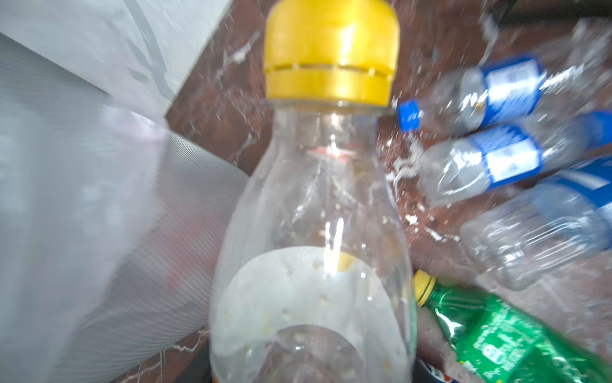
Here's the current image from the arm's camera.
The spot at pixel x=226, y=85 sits 0.40 meters from the camera.
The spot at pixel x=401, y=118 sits 0.24 meters from the camera.
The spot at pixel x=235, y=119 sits 0.37 meters from the camera.
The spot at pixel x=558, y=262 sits 0.16 meters from the camera.
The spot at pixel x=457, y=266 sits 0.23 meters from the camera.
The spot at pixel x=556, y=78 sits 0.19 meters from the camera.
